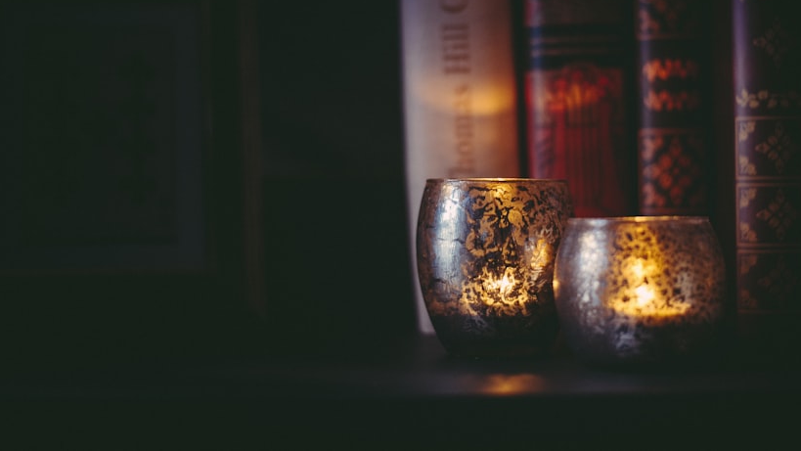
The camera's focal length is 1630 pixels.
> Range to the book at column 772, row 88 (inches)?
27.8
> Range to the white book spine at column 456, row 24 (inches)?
29.6
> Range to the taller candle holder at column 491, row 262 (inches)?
27.4
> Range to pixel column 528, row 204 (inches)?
27.5
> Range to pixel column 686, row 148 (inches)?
28.8
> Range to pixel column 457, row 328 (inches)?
27.6
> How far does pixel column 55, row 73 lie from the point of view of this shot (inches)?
30.7
